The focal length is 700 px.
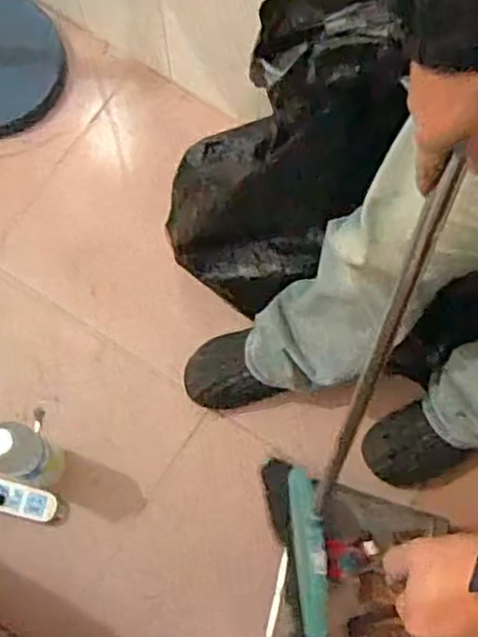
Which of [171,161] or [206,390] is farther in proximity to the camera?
[171,161]

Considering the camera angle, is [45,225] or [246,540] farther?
[45,225]

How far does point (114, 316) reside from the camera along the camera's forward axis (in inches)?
49.69

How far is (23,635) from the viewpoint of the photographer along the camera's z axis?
3.293ft

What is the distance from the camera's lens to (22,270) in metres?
1.266

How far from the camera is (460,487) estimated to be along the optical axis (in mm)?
1110

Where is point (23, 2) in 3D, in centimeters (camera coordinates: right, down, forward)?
(-38.8, -55.8, 137.0)

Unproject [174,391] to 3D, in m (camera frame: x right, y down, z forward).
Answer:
(-0.110, 0.127, 1.192)

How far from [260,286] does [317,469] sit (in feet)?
1.040

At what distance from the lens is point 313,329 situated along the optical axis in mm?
1040

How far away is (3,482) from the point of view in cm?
110.4

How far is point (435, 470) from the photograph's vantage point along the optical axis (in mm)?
1120

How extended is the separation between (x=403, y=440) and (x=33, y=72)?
92.0cm

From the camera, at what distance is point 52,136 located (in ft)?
4.427

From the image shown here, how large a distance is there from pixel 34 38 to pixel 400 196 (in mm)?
909

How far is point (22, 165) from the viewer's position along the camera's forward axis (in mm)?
1327

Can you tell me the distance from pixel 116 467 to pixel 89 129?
0.631 meters

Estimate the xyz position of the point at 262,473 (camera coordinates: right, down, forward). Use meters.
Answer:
(0.040, 0.264, 1.161)

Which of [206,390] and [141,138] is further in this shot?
[141,138]

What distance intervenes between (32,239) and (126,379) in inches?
12.55

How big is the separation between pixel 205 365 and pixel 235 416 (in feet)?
0.373
